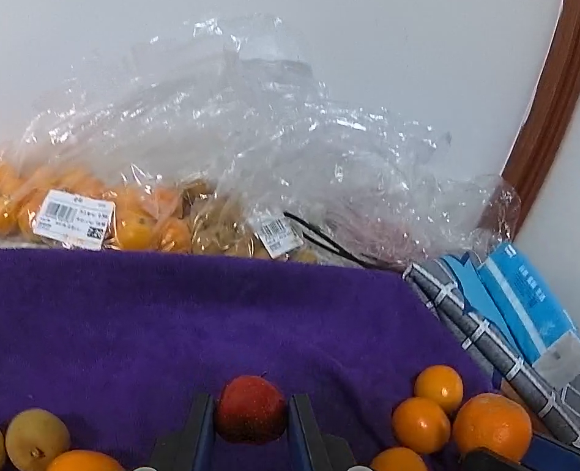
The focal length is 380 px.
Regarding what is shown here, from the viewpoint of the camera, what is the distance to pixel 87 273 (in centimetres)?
18.7

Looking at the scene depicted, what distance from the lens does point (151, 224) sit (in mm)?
257

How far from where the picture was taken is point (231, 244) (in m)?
0.28

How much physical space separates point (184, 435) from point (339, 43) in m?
0.40

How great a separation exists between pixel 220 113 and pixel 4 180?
0.20 meters

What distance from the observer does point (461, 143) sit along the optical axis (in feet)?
1.72

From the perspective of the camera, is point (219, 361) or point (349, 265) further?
point (349, 265)

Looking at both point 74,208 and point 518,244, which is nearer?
point 74,208

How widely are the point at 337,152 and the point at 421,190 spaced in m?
0.17

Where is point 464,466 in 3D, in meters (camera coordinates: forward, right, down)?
(0.132, 0.082, 0.097)

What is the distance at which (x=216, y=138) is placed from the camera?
32.6 cm

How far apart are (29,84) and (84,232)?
0.529 ft

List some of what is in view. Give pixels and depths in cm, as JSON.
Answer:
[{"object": "small round red fruit", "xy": [251, 409], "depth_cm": 10.2}, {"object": "purple towel-lined tray", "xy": [159, 325], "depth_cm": 20.4}]

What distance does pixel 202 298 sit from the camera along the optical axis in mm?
225

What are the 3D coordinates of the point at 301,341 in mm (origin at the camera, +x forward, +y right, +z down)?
(232, 8, 67)

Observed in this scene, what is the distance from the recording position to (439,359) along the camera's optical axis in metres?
0.25

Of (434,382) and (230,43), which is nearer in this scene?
(434,382)

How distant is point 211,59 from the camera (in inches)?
12.64
